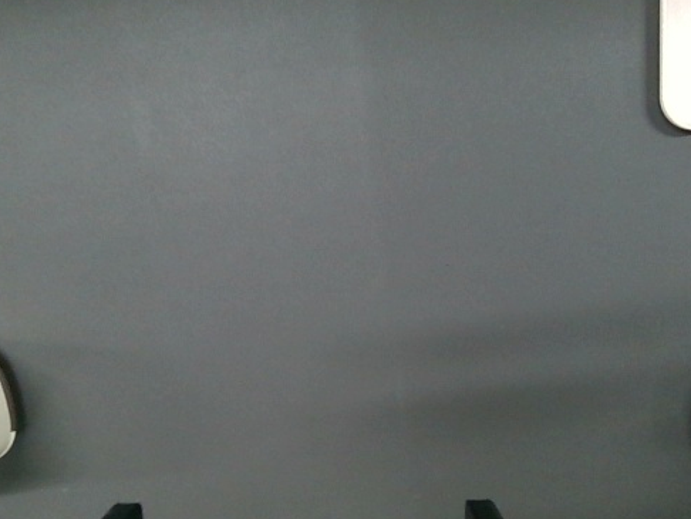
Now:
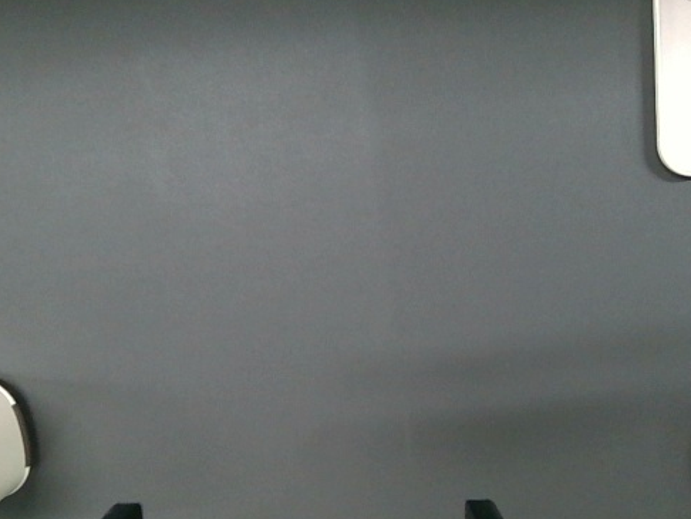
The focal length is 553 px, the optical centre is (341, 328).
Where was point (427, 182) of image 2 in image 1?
[421, 136]
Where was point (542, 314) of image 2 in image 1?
[538, 275]
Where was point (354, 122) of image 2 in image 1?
[346, 73]
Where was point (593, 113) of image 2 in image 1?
[595, 63]
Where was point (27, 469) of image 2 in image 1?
[13, 434]
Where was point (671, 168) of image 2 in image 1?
[674, 122]
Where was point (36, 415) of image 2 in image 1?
[20, 379]
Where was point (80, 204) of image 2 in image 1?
[60, 159]
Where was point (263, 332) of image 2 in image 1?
[253, 292]
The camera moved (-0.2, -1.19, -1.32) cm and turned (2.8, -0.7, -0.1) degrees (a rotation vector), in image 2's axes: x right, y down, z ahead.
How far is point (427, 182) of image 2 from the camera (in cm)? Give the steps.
Match in image 1: (421, 136)
Lens distortion: small
With the camera's turn undone = (421, 136) rotated by (-2.8, 0.7, 0.1) degrees = (427, 166)
Parallax in y = 166 - 182 = -16 px
Pixels from centre = 166 - 328 = -162 px
Depth = (focal length × move down - pixels from centre × move ahead) / parallax = (553 × (-1.19) - (-162) × (-1.32)) / (-16) = (-658.07 - 213.84) / (-16) = -871.91 / (-16) = 54.5 cm
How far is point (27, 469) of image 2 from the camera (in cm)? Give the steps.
Match in image 1: (13, 434)
Lens distortion: small
With the camera's turn undone = (13, 434) rotated by (-2.8, 0.7, 0.1) degrees = (18, 461)
Parallax in x = 18 - 27 = -9 px, too small to triangulate
Depth by eye ≈ 58.9 cm
